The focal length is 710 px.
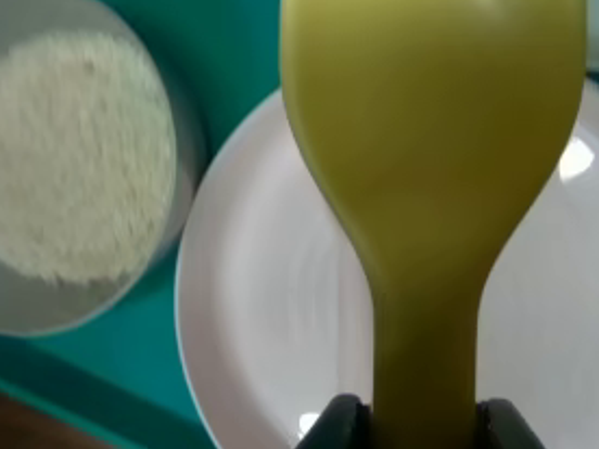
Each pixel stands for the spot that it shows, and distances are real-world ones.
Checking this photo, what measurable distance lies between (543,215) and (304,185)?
0.087m

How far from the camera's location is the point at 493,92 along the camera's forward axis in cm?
8.8

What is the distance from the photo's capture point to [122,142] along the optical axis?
0.276 m

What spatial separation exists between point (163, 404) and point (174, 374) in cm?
1.3

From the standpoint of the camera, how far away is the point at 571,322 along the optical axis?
23.8 centimetres

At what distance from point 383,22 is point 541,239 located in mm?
170

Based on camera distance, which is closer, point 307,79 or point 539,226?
point 307,79

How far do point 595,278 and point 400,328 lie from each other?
0.167 m

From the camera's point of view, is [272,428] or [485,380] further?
[272,428]

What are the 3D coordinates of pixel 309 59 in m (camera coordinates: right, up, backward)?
(0.002, 0.022, -0.092)

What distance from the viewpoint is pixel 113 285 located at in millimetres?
276

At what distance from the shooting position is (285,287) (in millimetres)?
271

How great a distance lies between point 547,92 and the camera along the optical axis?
87 mm

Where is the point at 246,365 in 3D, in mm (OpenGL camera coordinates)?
(-18, -52, -275)

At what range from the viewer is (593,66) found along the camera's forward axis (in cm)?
21.3

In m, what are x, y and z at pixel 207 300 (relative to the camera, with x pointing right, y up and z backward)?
(-0.032, -0.027, -0.269)

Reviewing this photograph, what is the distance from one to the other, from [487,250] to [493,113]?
0.018 meters

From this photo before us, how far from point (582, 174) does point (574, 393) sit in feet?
0.254

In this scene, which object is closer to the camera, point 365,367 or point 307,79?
point 307,79

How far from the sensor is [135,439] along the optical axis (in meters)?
0.288

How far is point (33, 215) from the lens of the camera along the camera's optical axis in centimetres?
28.6

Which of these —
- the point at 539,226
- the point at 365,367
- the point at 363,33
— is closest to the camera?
the point at 363,33

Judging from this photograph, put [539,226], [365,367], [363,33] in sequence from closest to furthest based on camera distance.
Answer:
1. [363,33]
2. [539,226]
3. [365,367]
